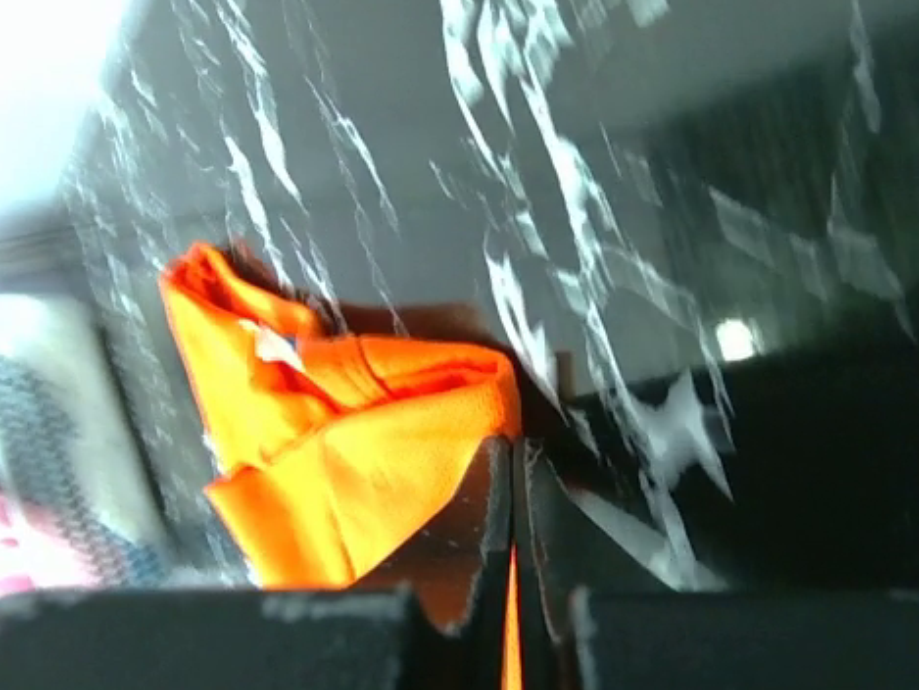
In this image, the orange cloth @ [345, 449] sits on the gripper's left.
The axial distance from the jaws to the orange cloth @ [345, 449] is 2.5 cm.
